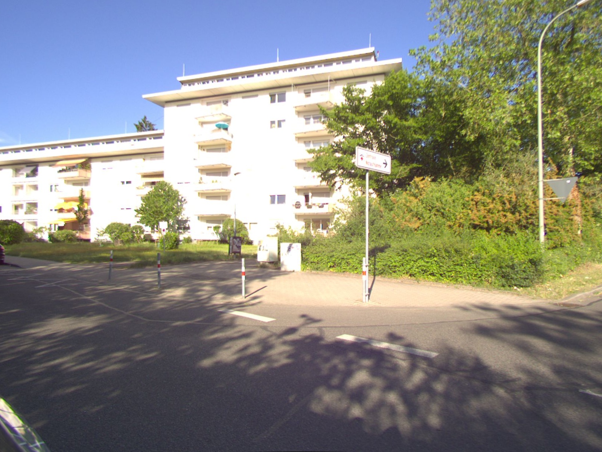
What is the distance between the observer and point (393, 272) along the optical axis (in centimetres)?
1240

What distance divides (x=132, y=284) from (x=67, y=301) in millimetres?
3281

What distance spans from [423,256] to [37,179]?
6472 cm

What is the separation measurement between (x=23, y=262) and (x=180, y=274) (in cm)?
1580

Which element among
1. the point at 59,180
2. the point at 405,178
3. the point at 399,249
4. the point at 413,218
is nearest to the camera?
the point at 399,249

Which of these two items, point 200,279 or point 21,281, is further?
point 21,281

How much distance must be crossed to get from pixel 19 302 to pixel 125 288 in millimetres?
2919

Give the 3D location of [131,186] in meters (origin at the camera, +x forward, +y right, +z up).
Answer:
(50.28, -22.65, 5.15)

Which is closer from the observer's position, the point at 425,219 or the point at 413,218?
the point at 425,219

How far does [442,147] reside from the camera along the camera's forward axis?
21.7m

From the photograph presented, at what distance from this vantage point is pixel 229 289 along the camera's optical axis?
11109 millimetres

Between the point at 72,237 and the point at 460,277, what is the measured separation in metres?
53.9

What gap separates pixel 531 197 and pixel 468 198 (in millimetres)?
2480

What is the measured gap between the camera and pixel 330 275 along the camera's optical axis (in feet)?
45.0

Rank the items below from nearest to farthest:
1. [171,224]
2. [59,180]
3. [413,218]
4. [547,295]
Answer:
1. [547,295]
2. [413,218]
3. [171,224]
4. [59,180]

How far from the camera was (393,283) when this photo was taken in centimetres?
1178

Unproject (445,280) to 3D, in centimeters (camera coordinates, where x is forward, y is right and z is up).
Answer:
(1121, 433, -158)

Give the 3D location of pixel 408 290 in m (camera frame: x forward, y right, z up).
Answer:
(10.68, 3.05, -1.78)

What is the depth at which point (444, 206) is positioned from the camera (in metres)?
16.5

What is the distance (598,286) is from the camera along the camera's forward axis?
10805 mm

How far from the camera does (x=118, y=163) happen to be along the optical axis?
51.1 metres

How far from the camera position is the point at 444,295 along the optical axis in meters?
9.65
